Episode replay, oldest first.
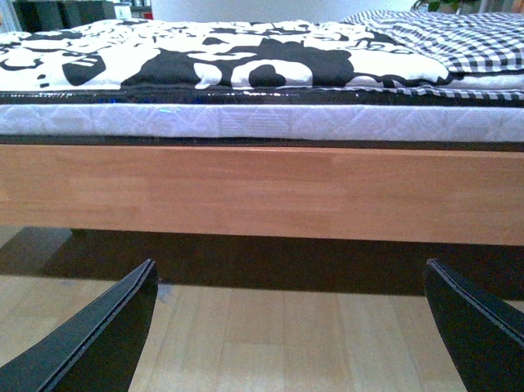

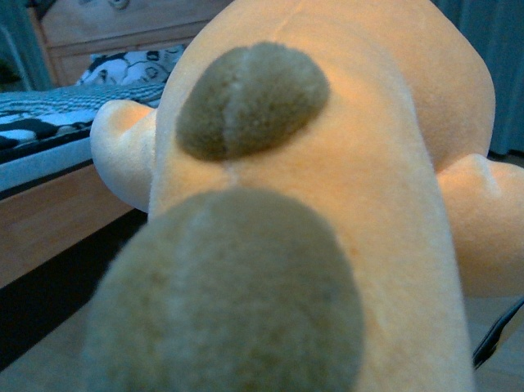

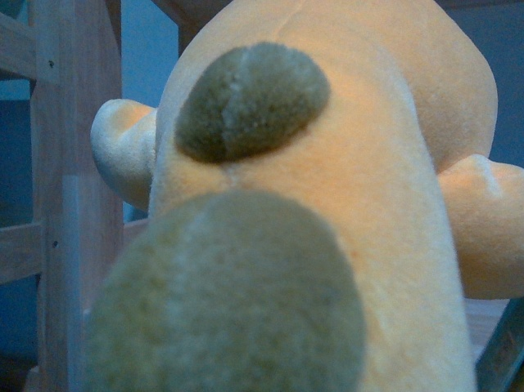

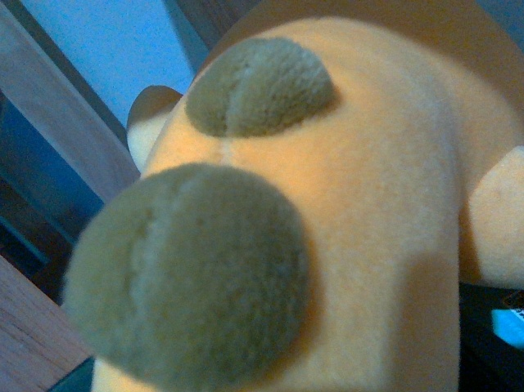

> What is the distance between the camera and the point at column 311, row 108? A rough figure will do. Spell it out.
six centimetres
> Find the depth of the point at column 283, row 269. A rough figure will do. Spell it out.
six centimetres
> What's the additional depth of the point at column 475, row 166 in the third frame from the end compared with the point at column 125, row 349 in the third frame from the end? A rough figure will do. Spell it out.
four centimetres
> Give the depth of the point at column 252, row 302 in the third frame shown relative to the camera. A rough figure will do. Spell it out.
five centimetres
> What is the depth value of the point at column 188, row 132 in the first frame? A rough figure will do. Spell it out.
fifty-one centimetres
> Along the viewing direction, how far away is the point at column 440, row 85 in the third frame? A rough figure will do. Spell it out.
ten centimetres
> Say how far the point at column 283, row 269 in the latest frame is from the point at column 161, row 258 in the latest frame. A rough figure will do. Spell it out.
two centimetres
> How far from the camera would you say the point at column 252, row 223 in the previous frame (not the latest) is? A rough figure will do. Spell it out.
six centimetres
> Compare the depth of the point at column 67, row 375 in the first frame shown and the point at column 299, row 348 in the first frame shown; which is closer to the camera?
the point at column 67, row 375 in the first frame shown
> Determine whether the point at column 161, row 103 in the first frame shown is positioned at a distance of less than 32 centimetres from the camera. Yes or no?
no
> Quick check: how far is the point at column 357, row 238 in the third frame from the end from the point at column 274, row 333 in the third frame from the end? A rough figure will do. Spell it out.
three centimetres
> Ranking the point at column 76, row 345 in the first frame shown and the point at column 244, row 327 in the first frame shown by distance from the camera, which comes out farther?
the point at column 244, row 327 in the first frame shown
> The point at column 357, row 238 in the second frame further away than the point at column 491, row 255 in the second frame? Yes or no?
no
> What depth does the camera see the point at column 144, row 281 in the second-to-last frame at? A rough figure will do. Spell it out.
six centimetres
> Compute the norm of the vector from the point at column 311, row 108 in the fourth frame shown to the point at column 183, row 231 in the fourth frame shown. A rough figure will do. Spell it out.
three centimetres
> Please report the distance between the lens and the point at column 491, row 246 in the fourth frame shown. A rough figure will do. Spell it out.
nine centimetres
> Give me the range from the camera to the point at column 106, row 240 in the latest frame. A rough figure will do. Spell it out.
six centimetres
